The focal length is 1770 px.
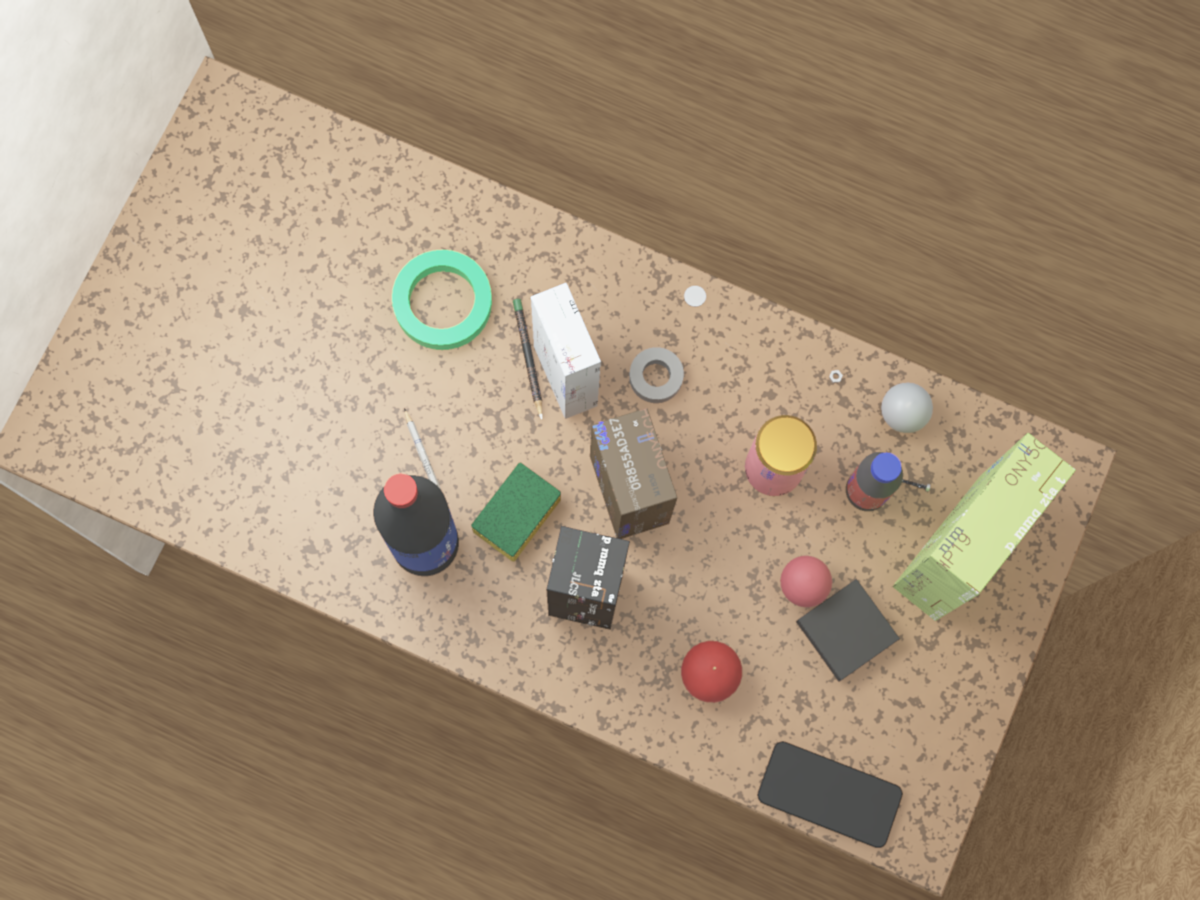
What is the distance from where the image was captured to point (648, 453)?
1.836 meters

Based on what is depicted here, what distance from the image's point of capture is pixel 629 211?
2910 mm

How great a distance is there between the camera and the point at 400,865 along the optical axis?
8.772ft

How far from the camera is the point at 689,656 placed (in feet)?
6.227

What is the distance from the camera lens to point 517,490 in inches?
76.39

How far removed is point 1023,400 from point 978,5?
693 millimetres

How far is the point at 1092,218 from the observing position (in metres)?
2.923

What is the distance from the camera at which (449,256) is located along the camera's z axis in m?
2.016

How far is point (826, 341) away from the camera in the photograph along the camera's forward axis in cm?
202.7

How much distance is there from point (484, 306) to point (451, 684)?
0.906 m

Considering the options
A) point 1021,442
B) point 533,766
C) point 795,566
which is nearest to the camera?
point 1021,442

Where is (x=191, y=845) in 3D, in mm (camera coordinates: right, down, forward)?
(-618, 599, 2674)

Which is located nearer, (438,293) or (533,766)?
(438,293)

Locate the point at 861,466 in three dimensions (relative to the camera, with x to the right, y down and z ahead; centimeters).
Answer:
(28.1, 1.8, 190.0)

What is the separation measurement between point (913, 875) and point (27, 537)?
5.076 feet

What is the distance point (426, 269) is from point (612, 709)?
540 mm

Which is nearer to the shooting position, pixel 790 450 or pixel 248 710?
pixel 790 450
